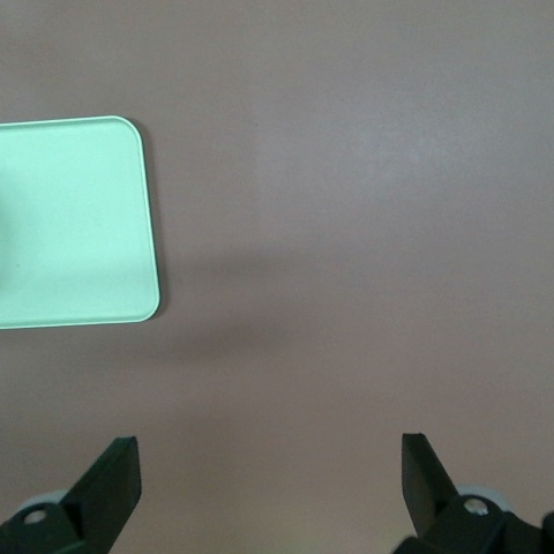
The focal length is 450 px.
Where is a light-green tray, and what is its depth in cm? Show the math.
Position in the image: (39, 224)
Edges: (33, 122), (44, 325)
Size in the image = √((44 - 33)² + (325 - 122)²) = 203 px
True size ≈ 26.7 cm
Distance = focal length · true size / size in the image = 450 · 26.7 / 203 = 59.2 cm
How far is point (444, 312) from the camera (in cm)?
59.3
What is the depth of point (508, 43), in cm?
53.2
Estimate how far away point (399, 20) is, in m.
0.531
